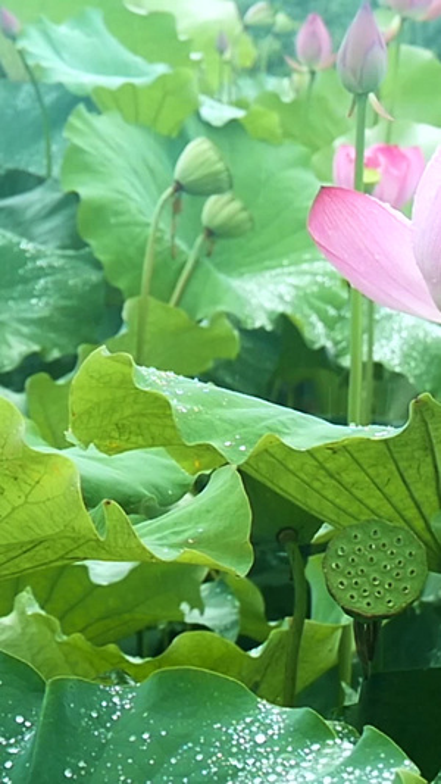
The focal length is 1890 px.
* **greater camera distance (the large green leaf located at 234,265, the green lotus seed pod located at 375,569):** The large green leaf
* **farther target (the lotus flower stem located at 356,296, the spot at pixel 131,265):** The spot at pixel 131,265
* **the spot at pixel 187,650 depth (from camera):** 6.9 feet
* **distance camera to the spot at pixel 415,496:** 6.4 feet
